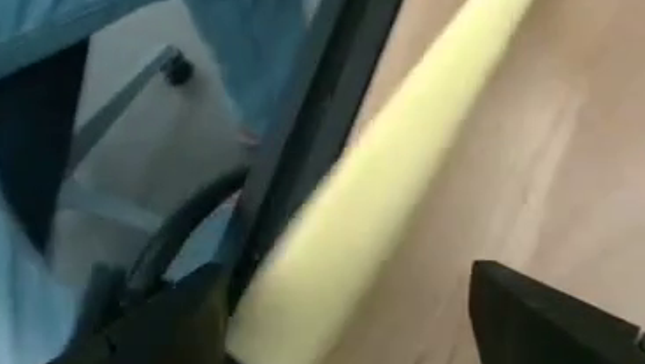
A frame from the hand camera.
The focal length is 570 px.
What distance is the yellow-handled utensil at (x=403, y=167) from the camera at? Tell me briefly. 12.0cm or so.
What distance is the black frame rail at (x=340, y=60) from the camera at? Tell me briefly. 13.5cm or so.
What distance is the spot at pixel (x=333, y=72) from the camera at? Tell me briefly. 13.5cm or so.
